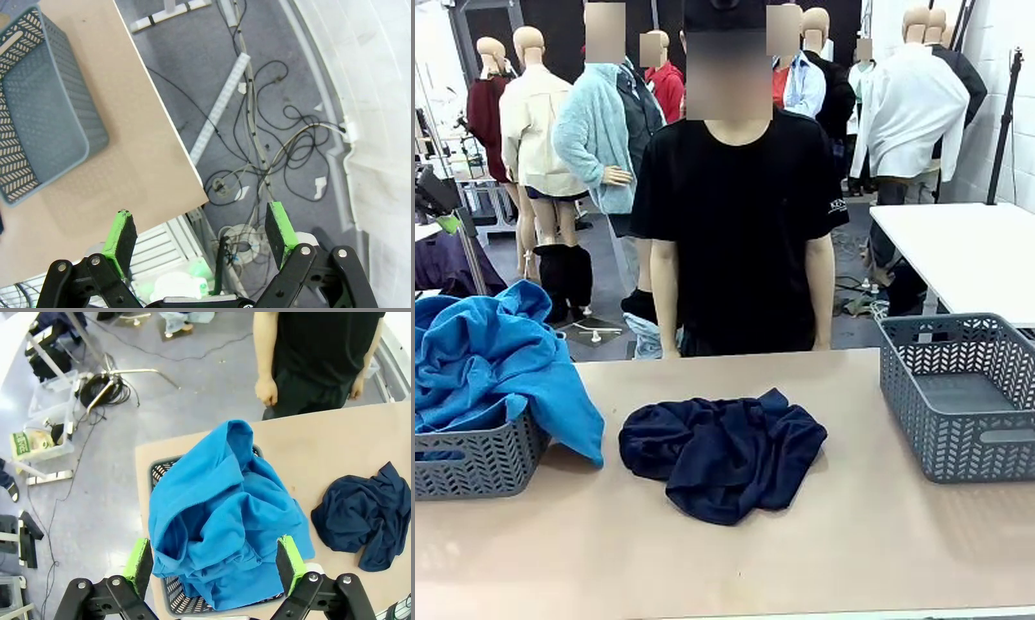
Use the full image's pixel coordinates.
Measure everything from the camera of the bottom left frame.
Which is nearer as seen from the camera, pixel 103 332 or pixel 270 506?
pixel 270 506

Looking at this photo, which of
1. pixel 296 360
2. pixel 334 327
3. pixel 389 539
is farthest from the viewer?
pixel 296 360

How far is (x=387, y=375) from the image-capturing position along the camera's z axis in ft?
5.342

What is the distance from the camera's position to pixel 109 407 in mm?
1687

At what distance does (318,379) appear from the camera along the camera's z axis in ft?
2.093

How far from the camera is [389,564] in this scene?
16.75 inches

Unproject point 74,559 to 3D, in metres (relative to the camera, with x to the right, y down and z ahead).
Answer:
(-0.921, 0.654, 1.355)

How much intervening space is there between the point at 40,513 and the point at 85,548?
1.728 ft

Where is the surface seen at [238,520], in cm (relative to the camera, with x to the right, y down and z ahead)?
(4.0, 6.8, 28.5)

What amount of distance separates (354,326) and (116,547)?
5.267ft

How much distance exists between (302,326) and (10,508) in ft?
7.777

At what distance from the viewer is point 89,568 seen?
4.361 ft

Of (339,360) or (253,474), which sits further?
(339,360)

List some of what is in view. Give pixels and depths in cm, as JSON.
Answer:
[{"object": "tops", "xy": [224, 517], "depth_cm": 28.0}, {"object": "bottoms", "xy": [366, 514], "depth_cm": 44.5}]

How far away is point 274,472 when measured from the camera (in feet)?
1.309

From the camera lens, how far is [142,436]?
1.573m

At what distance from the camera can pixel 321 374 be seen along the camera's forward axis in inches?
24.32

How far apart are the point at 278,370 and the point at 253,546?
57.8 centimetres
